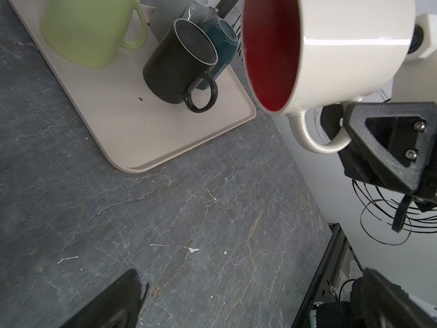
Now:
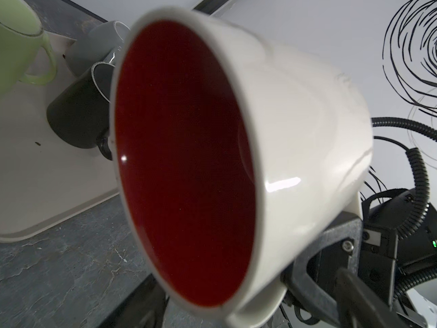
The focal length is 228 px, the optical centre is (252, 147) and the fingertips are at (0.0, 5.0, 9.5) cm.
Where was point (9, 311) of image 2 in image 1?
[140, 224]
